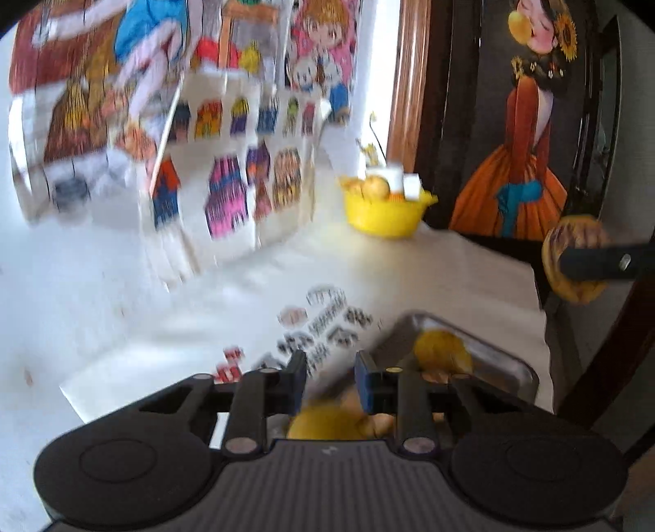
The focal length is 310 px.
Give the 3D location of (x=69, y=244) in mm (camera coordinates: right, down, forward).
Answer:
(-260, -40, 218)

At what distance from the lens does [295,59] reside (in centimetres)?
40.0

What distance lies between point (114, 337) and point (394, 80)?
2.495 ft

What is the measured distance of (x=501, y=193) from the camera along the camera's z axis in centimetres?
94.1

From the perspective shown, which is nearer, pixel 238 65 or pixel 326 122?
pixel 238 65

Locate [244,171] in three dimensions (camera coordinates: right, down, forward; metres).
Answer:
(-0.123, -0.162, 0.403)

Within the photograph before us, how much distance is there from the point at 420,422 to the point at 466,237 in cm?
108.9

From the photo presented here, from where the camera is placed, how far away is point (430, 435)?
6.1 centimetres

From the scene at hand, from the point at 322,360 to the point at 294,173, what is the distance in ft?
1.119

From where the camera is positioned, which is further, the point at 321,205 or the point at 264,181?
the point at 321,205

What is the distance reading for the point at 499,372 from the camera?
0.326m

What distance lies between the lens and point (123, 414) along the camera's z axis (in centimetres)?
6.3

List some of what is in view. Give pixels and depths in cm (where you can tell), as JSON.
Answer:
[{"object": "grey tray", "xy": [528, 379], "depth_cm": 30.0}, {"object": "yellow fruit", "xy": [327, 421]}, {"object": "printed paper", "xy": [327, 323], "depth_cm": 39.2}, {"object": "white table", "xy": [450, 278], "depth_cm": 52.6}]

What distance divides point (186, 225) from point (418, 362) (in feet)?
1.079

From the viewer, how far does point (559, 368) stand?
1153 mm

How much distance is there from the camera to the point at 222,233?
0.409 meters

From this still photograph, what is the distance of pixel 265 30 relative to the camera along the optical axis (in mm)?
316

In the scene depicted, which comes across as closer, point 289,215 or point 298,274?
point 298,274
